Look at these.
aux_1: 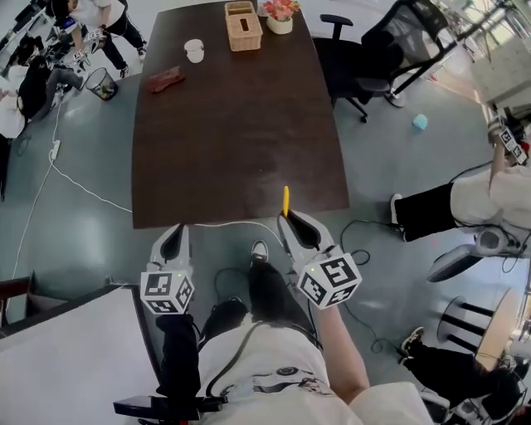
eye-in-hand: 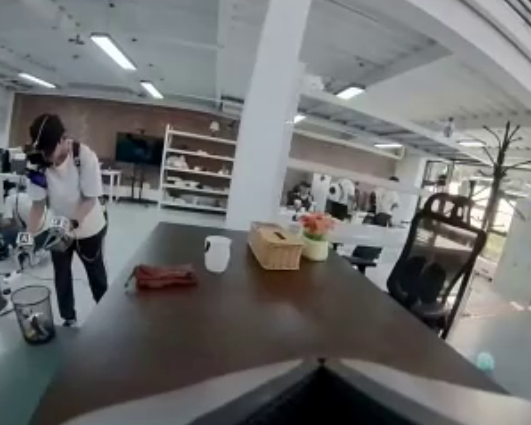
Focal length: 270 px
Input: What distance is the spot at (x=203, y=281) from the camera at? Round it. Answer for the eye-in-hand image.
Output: 0.7 metres
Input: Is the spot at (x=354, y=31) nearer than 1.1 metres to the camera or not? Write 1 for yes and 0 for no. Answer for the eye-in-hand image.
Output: 0
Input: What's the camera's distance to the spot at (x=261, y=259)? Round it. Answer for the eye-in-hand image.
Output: 0.9 metres
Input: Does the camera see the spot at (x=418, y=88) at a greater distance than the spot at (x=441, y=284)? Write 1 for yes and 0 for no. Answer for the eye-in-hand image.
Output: 1
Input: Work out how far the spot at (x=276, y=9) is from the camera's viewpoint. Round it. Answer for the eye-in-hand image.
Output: 1.2 metres
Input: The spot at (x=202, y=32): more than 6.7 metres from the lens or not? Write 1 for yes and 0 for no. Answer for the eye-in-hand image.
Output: 0
